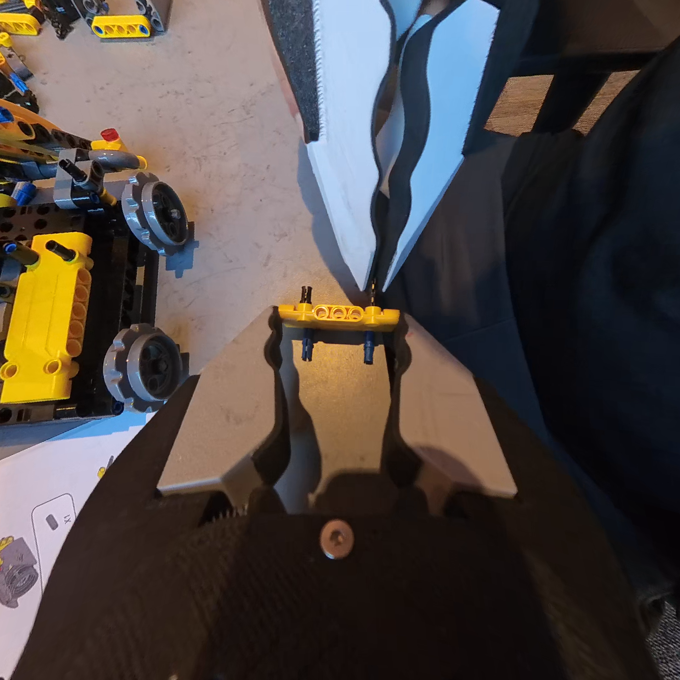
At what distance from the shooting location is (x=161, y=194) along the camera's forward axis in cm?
14.7

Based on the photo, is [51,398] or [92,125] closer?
[51,398]

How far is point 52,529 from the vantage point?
0.13 m

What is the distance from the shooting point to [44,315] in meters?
0.12

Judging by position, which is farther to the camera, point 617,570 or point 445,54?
point 445,54

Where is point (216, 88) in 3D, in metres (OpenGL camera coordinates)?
(-0.085, 0.174, -0.198)

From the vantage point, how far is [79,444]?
14.1cm

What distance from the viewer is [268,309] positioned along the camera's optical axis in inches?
5.05

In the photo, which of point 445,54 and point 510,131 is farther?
point 510,131

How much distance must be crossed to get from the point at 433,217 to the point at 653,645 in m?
1.09

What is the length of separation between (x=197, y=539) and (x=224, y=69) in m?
0.28

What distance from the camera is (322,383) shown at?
14.9 cm

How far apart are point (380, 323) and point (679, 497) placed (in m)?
0.22

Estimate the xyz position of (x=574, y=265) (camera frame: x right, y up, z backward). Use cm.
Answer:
(15.1, 4.8, -18.3)

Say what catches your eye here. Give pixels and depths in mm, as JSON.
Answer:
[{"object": "instruction booklet", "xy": [55, 497], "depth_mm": 135}, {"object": "black pin", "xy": [306, 293], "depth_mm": 139}, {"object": "short yellow beam", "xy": [338, 313], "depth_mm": 135}]

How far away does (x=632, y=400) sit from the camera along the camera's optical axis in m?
0.17

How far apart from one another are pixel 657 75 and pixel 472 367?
19.9 cm

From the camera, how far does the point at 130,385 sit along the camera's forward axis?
0.12 metres
